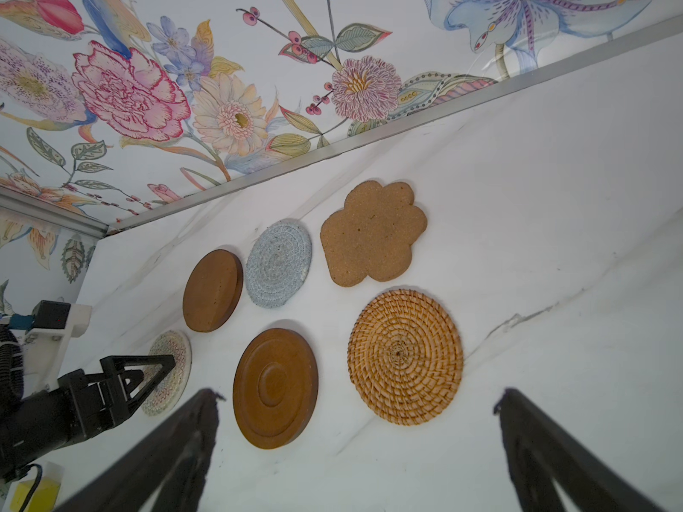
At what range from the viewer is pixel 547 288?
222 mm

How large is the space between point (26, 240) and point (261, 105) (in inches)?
24.36

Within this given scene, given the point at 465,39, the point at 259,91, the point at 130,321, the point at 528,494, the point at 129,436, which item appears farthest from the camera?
the point at 130,321

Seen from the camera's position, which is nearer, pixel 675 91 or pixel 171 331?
pixel 675 91

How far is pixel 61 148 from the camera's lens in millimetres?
486

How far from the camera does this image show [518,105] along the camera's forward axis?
0.28 m

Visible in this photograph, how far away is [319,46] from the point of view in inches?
12.28

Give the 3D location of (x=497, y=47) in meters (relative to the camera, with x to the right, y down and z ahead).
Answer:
(0.171, -0.213, 0.297)

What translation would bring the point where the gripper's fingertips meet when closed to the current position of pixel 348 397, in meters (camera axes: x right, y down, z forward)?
(0.002, 0.078, 0.181)

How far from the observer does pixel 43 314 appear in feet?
1.06

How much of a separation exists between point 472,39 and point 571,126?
135mm

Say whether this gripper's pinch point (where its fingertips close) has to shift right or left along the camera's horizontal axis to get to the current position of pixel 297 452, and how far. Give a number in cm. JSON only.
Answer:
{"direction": "left", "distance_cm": 4.8}

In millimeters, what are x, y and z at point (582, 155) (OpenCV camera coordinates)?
(210, -82, 236)

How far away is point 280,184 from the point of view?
42.4 cm

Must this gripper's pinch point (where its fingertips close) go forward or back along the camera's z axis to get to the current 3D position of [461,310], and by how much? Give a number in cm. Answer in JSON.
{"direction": "forward", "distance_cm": 15.2}

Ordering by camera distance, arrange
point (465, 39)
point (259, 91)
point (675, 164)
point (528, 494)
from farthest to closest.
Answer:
point (259, 91)
point (465, 39)
point (675, 164)
point (528, 494)

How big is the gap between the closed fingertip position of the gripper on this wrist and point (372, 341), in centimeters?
18.3

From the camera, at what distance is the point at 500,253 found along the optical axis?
0.25 m

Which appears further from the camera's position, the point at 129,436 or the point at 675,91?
the point at 129,436

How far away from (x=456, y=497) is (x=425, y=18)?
15.61 inches

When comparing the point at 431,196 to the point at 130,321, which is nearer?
the point at 431,196

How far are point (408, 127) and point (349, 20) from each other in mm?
127

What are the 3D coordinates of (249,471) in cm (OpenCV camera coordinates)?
(-9.3, 20.5, 30.7)

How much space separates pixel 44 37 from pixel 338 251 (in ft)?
1.29

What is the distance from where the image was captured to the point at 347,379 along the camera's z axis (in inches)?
11.12

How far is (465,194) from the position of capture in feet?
0.92

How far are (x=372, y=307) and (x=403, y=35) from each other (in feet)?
0.88
